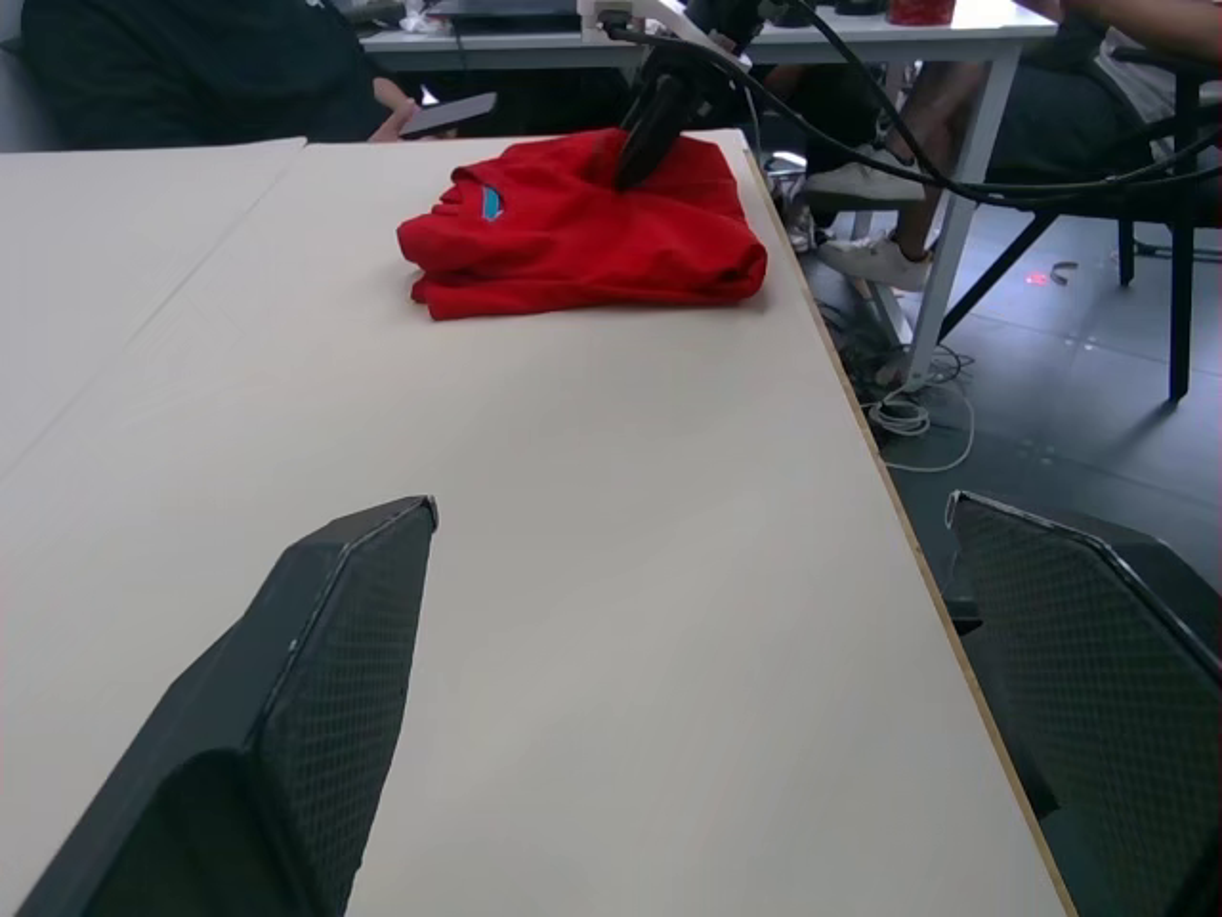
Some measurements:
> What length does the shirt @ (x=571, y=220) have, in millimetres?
The estimate for the length of the shirt @ (x=571, y=220) is 212 mm.
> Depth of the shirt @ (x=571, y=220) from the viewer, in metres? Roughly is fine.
The estimated depth of the shirt @ (x=571, y=220) from the camera is 0.46 m.
